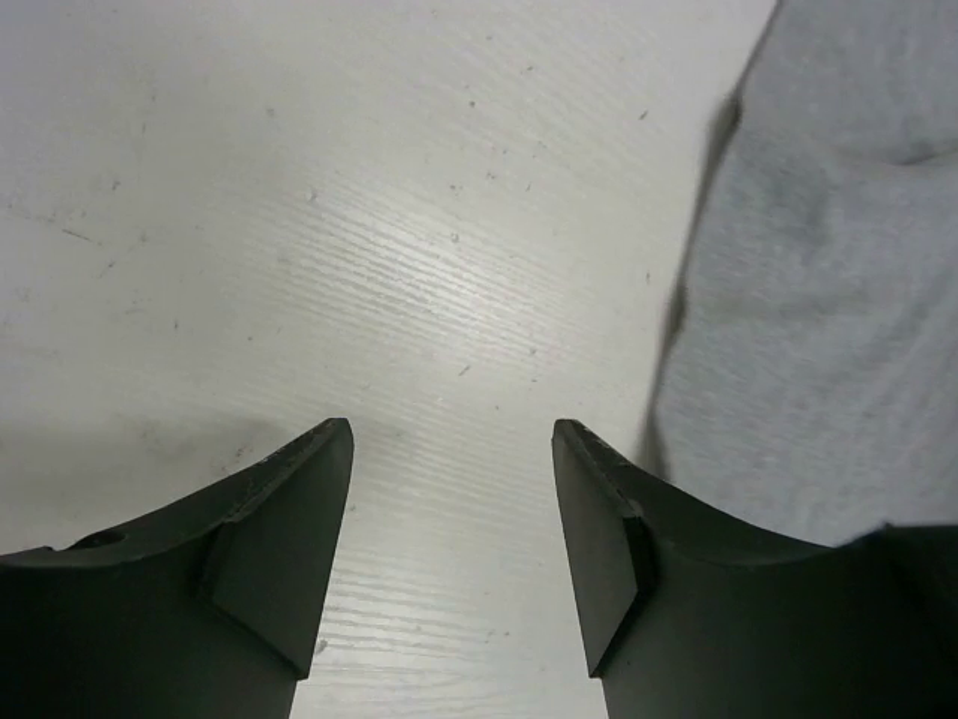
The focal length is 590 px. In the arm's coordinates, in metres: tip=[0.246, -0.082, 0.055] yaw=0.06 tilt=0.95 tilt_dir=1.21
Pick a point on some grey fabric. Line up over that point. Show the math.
Grey fabric: pixel (806, 408)
Going straight down, the gripper lands at: (381, 413)
Gap right in the picture ~ 0.231 m
Gap up in the picture ~ -0.011 m
Picture right, in the arm's axes = (cos(yaw), sin(yaw)) = (cos(0.06), sin(0.06)) = (0.998, 0.060)
Picture up, in the arm's axes = (-sin(yaw), cos(yaw)) = (-0.060, 0.998)
Move = gap right * picture right + gap up * picture up = 0.231 * (0.998, 0.060) + (-0.011) * (-0.060, 0.998) = (0.231, 0.003) m
New position = tip + move = (0.246, -0.082) + (0.231, 0.003) = (0.477, -0.079) m
Distance to move = sqrt(0.231**2 + 0.003**2) = 0.231 m
Lined up before the move (within 0.02 m)? 0.231 >= 0.02, so no
